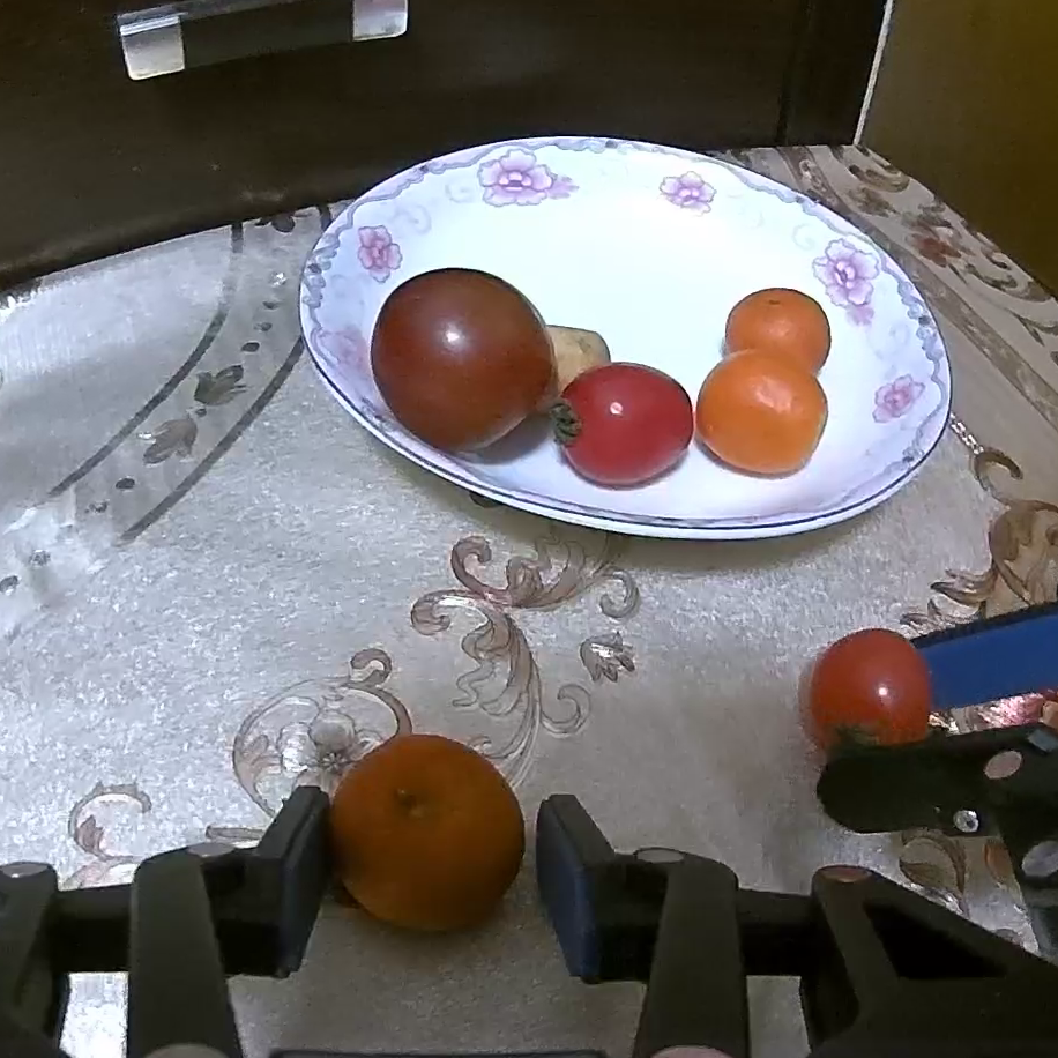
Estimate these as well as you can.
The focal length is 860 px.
Q1. Relative position in the image: is the orange mandarin right or left of the small red tomato at <869, 686>?
A) left
B) right
A1. A

Q2. Going by the photo, to move the dark tomato at <461, 357> to where the small red tomato at <869, 686> is, would you go right or left?
A) left
B) right
A2. B

Q3. in the image, relative to the flowered plate at <737, 238>, is the orange mandarin left or right?
A) left
B) right
A3. A

